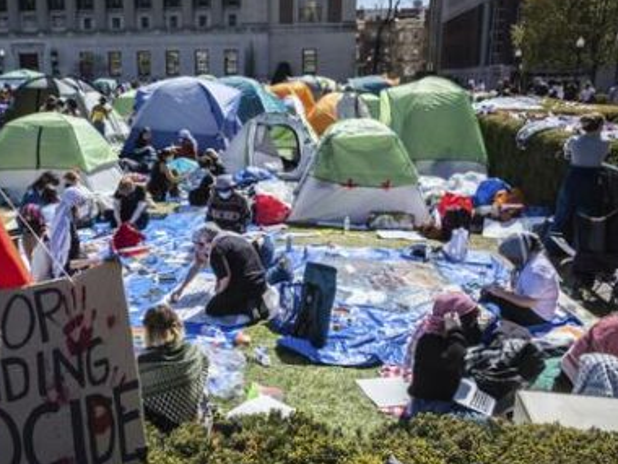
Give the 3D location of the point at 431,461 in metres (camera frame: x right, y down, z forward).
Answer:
(0.54, 1.03, 3.08)

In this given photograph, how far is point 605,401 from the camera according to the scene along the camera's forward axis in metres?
4.23

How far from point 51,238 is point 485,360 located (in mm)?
5088

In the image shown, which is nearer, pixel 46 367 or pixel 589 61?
pixel 46 367

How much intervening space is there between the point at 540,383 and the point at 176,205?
27.1 ft

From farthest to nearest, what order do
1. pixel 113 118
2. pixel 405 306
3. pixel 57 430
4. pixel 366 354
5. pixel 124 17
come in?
1. pixel 124 17
2. pixel 113 118
3. pixel 405 306
4. pixel 366 354
5. pixel 57 430

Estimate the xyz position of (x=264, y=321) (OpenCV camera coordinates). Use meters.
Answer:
(-0.48, 0.95, 7.05)

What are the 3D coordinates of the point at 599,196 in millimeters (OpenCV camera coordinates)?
(3728, -462, 9170)

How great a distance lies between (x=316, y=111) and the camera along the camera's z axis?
19.7 meters

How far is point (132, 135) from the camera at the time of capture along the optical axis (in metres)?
16.0

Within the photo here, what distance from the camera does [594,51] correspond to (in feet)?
107

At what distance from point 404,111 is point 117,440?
12803 millimetres

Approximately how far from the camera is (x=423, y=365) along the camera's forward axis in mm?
4806

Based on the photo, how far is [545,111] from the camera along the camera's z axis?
48.4 feet

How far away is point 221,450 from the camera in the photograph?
10.3ft

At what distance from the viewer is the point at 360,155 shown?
1095 cm

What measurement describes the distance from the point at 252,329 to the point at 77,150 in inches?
271

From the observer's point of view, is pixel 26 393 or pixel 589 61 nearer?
pixel 26 393

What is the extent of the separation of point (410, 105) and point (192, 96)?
538 centimetres

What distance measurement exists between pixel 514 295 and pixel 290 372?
2293 millimetres

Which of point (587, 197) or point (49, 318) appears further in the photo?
point (587, 197)

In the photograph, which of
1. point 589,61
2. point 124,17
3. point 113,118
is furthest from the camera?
point 124,17

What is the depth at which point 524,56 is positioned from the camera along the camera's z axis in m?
36.7
